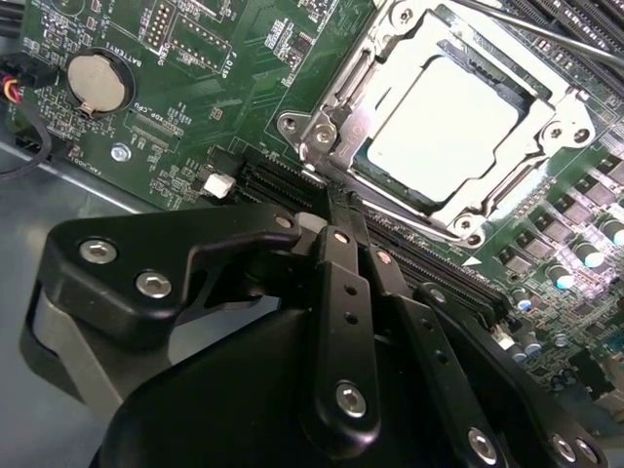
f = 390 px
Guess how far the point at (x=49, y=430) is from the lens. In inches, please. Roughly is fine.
Around 9 in.
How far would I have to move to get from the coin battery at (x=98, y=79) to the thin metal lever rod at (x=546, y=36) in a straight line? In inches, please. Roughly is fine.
That's roughly 6 in.
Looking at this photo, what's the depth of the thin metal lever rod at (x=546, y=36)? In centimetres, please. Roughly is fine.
Somewhere near 13 cm.
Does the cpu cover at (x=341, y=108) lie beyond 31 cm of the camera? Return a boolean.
false
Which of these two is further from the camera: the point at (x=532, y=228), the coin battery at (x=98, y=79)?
The point at (x=532, y=228) is farther.
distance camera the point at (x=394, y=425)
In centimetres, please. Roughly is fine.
It's about 7 cm away.
